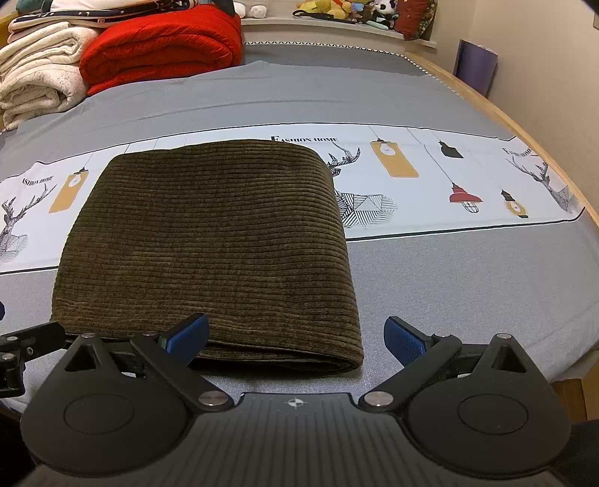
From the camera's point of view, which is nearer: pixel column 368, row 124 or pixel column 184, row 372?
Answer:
pixel column 184, row 372
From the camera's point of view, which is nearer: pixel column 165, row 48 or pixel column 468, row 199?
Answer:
pixel column 468, row 199
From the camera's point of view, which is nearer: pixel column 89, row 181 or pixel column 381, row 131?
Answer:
pixel column 89, row 181
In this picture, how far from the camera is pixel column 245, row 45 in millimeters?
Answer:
1076
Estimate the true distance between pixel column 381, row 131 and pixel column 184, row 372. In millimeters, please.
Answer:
597
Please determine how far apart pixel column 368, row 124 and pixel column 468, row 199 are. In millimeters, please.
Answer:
277
